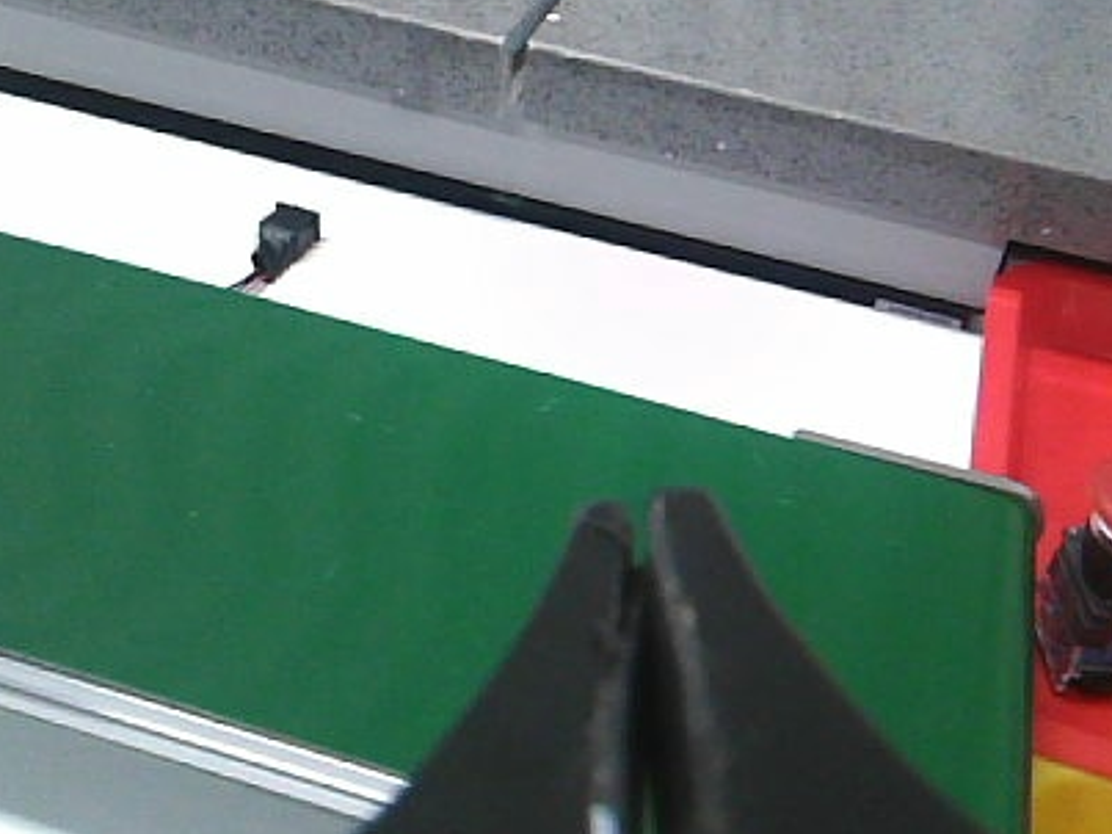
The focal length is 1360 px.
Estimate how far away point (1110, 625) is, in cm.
42.4
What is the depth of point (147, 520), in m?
0.38
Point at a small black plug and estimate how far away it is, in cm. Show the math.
Location: (291, 230)
Edge pixels: (254, 266), (308, 211)
Apparent span = sqrt((308 - 254)^2 + (266 - 211)^2) = 77 px
True span: about 3.5 cm
Distance from the camera = focal length * true span / apparent span = 1360 * 3.5 / 77 = 61.8 cm
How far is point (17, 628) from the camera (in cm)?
34.4
